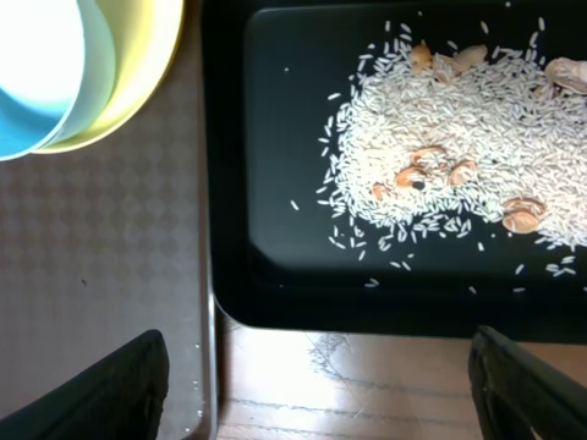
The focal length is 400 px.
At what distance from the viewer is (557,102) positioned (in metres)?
0.21

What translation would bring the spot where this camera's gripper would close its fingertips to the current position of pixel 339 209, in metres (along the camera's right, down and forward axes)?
(0.024, -0.041, 0.144)

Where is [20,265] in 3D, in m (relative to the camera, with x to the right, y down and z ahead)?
(-0.190, 0.032, 0.283)

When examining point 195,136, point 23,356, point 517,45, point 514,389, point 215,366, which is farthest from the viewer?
point 23,356

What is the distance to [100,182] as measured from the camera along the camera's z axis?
261 millimetres

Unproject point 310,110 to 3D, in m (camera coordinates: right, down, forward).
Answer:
(0.010, -0.064, 0.231)

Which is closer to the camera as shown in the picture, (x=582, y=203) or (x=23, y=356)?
(x=582, y=203)

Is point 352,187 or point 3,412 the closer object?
point 352,187

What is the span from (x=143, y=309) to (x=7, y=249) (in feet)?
0.35

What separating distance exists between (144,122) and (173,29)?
5.9 centimetres

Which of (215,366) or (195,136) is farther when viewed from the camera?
(215,366)

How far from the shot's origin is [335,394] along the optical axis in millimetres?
265

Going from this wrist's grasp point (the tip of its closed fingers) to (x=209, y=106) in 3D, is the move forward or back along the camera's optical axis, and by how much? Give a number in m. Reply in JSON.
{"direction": "forward", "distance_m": 0.109}

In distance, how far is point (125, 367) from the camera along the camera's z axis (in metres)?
0.08

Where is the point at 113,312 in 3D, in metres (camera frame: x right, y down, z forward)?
(-0.124, 0.064, 0.278)

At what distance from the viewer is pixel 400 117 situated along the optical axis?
21.7cm

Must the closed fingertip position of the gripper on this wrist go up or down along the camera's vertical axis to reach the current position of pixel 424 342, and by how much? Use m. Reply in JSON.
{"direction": "down", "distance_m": 0.044}

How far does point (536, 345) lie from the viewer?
0.24 meters

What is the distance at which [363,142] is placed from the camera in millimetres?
225

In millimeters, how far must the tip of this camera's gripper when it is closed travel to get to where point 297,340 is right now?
174

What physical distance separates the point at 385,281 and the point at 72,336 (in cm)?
22.2

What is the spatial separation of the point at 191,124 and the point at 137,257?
9.5 cm

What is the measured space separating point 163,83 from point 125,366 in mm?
205

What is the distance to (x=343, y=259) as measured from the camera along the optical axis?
0.24m

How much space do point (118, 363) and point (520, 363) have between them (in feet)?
0.25

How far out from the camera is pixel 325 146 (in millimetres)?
233

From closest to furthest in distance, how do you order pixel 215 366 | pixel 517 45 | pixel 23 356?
1. pixel 517 45
2. pixel 215 366
3. pixel 23 356
